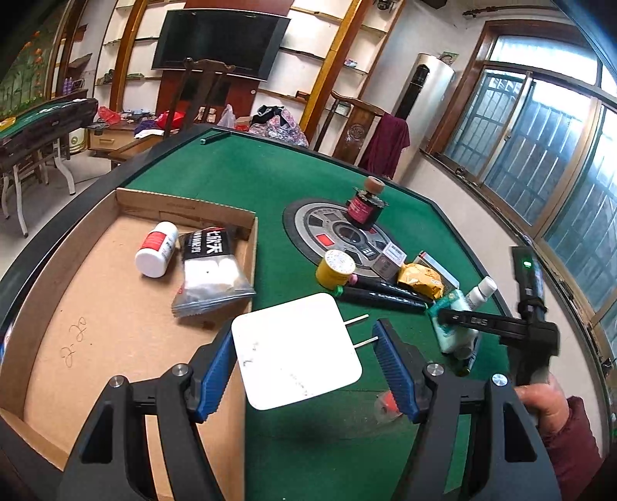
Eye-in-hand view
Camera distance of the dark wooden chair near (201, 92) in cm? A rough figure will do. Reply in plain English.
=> The camera's distance to the dark wooden chair near (201, 92) comes out to 82 cm.
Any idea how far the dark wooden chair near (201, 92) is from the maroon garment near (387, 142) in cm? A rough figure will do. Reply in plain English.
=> The dark wooden chair near (201, 92) and the maroon garment near (387, 142) sit about 103 cm from each other.
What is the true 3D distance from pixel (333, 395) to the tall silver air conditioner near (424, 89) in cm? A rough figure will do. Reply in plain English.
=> Pixel (333, 395) and the tall silver air conditioner near (424, 89) are 216 cm apart.
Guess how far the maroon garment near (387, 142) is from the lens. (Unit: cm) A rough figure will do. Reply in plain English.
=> Measured from the camera, the maroon garment near (387, 142) is 118 cm away.
